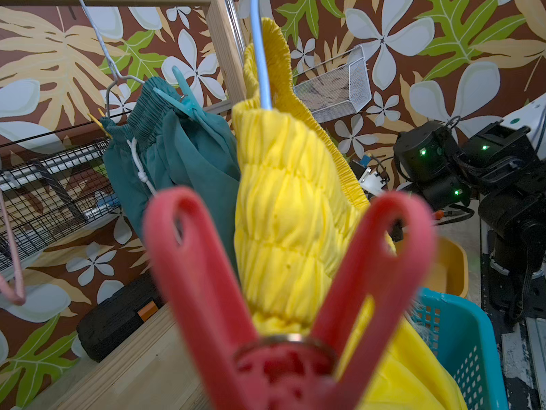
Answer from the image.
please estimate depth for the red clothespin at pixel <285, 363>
The distance from the camera to the red clothespin at pixel <285, 363> comes out to 0.070 metres.
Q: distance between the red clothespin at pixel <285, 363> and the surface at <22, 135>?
The 3D distance between the red clothespin at pixel <285, 363> and the surface at <22, 135> comes to 0.671 metres.
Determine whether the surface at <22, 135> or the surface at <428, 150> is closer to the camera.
Comparing the surface at <22, 135> and the surface at <428, 150>, the smaller distance from the camera belongs to the surface at <428, 150>.
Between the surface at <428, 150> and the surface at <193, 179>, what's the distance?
Going straight from the surface at <428, 150> to the surface at <193, 179> covers 0.311 metres.
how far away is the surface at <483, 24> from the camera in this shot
The estimated depth of the surface at <483, 24> from the camera is 0.484 metres.
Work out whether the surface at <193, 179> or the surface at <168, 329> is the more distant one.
Comparing the surface at <168, 329> and the surface at <193, 179>, the more distant object is the surface at <168, 329>.
